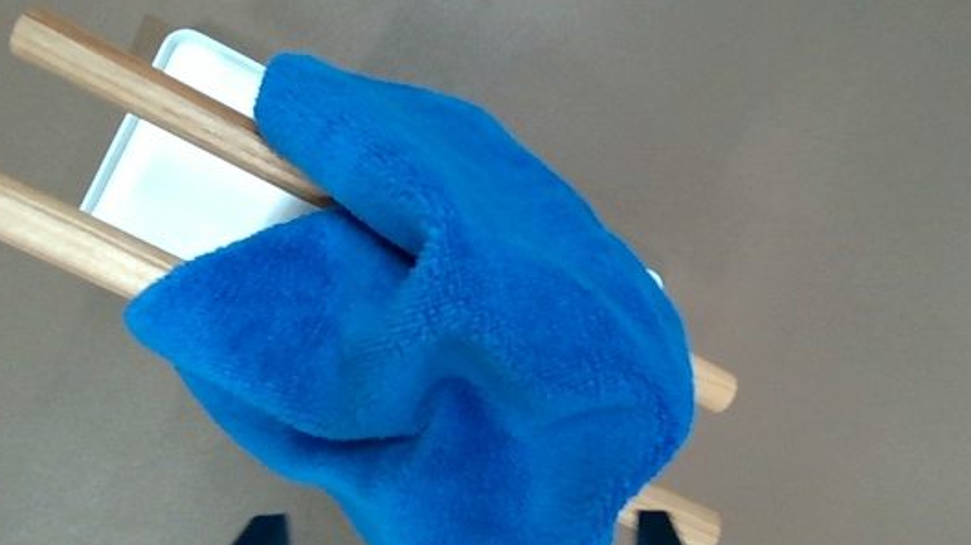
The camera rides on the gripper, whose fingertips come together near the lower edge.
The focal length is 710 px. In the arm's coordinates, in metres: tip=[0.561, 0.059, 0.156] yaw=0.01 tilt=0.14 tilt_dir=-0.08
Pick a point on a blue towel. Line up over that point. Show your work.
Blue towel: pixel (443, 351)
Where the gripper would land: (463, 534)
Error right in the picture ≈ -0.004 m
Error up in the picture ≈ 0.045 m
Picture right, in the arm's axes = (cos(yaw), sin(yaw)) = (cos(0.01), sin(0.01)) = (1.000, 0.010)
Picture up, in the arm's axes = (-sin(yaw), cos(yaw)) = (-0.010, 1.000)
Move = error right * picture right + error up * picture up = -0.004 * (1.000, 0.010) + 0.045 * (-0.010, 1.000) = (-0.004, 0.045) m
Target = tip + move = (0.561, 0.059) + (-0.004, 0.045) = (0.557, 0.104) m
Distance to move = sqrt((-0.004)^2 + 0.045^2) = 0.045 m
Already lined up (within 0.02 m)? 0.045 >= 0.02, so no
